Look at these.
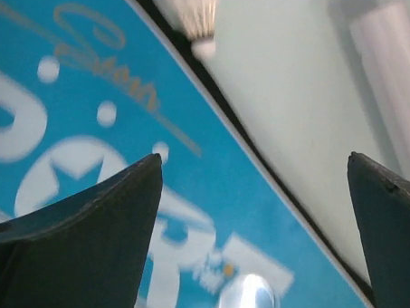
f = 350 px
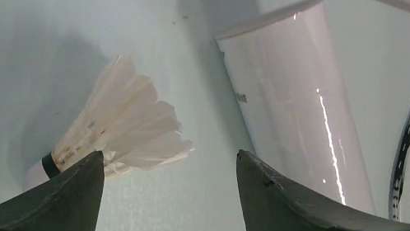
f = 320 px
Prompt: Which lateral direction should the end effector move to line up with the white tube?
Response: Right.

